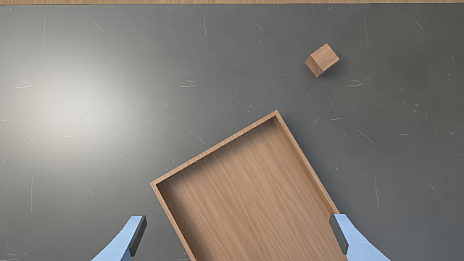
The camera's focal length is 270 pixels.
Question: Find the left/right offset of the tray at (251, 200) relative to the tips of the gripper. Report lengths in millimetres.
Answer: 16 mm right, more or less.

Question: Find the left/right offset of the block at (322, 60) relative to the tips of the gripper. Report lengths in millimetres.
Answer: 88 mm right, more or less.

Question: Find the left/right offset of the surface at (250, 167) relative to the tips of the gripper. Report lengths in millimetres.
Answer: 15 mm right, more or less.

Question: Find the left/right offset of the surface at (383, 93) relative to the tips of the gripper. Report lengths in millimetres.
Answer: 161 mm right, more or less.

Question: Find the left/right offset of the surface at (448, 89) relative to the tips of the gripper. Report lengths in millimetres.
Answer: 232 mm right, more or less.

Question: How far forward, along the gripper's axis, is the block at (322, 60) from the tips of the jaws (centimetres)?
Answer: The block at (322, 60) is 17.3 cm ahead.

